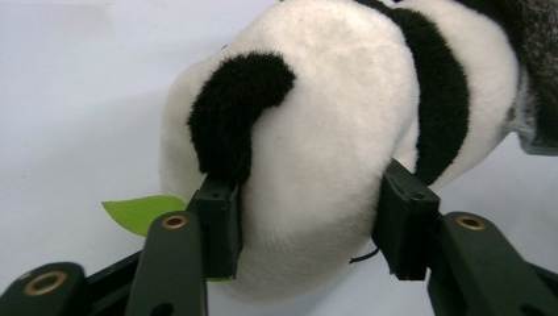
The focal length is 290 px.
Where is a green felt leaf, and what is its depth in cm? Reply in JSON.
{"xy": [141, 211], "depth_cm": 12.2}
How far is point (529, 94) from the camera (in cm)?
14.3
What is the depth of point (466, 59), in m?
0.114
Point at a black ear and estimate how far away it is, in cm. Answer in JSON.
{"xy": [237, 112], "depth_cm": 8.4}
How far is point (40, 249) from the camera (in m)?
0.150
